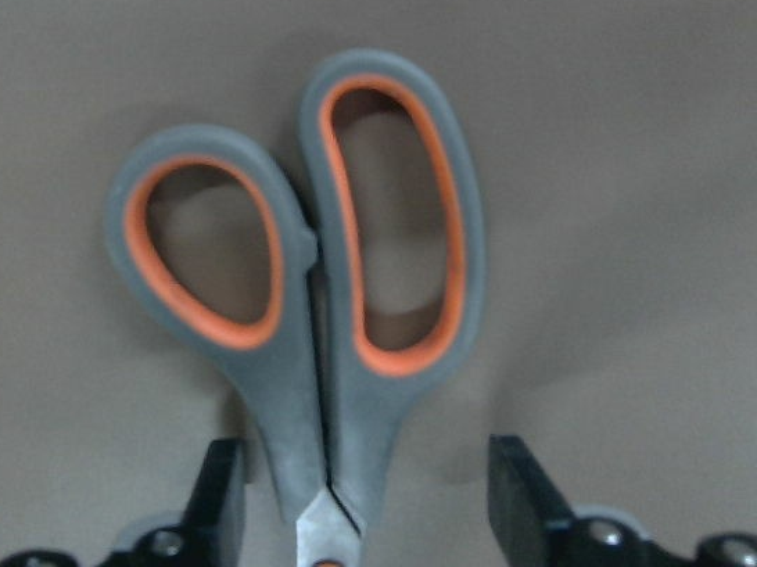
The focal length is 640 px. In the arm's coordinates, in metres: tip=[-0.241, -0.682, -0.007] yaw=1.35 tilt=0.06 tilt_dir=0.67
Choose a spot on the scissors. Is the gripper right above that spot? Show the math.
Scissors: pixel (327, 438)
Spot straight below the gripper: (364, 468)
Error right in the picture ≈ -0.009 m
Error up in the picture ≈ 0.013 m
Picture right, in the arm's axes = (cos(yaw), sin(yaw)) = (cos(1.35), sin(1.35)) = (0.219, 0.976)
Picture up, in the arm's axes = (-sin(yaw), cos(yaw)) = (-0.976, 0.219)
Move = error right × picture right + error up × picture up = -0.009 × (0.219, 0.976) + 0.013 × (-0.976, 0.219) = (-0.015, -0.006) m
Target = tip + move = (-0.241, -0.682) + (-0.015, -0.006) = (-0.256, -0.688) m
Distance to move = √((-0.015)² + (-0.006)²) = 0.016 m
Lined up (within 0.02 m)? 0.016 < 0.02, so yes
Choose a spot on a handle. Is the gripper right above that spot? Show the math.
Handle: pixel (376, 383)
Spot straight below the gripper: (364, 468)
Error right in the picture ≈ 0.002 m
Error up in the picture ≈ 0.027 m
Picture right, in the arm's axes = (cos(yaw), sin(yaw)) = (cos(1.35), sin(1.35)) = (0.219, 0.976)
Picture up, in the arm's axes = (-sin(yaw), cos(yaw)) = (-0.976, 0.219)
Move = error right × picture right + error up × picture up = 0.002 × (0.219, 0.976) + 0.027 × (-0.976, 0.219) = (-0.026, 0.008) m
Target = tip + move = (-0.241, -0.682) + (-0.026, 0.008) = (-0.267, -0.674) m
Distance to move = √((-0.026)² + 0.008²) = 0.027 m
Lined up (within 0.02 m)? 0.027 ≥ 0.02, so no
